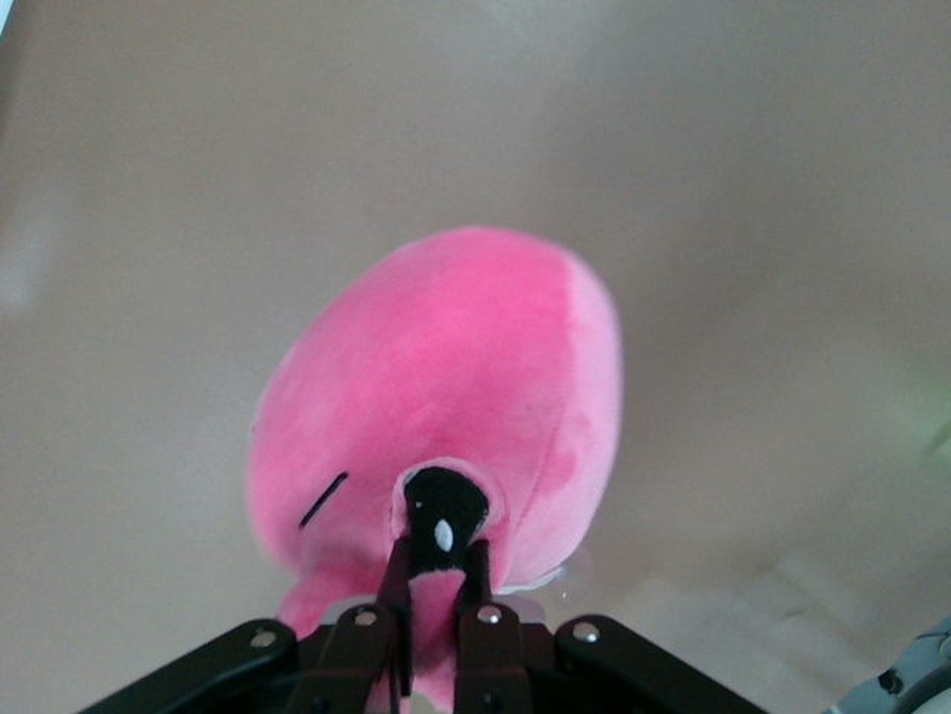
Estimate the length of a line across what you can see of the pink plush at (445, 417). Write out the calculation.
Real size ~ 13.4 cm
Edges: (249, 462), (619, 379)
Size in pixels = sqrt((619 - 249)**2 + (462 - 379)**2) = 379 px
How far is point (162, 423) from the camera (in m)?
0.659
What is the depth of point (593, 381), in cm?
18.2
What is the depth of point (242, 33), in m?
0.503
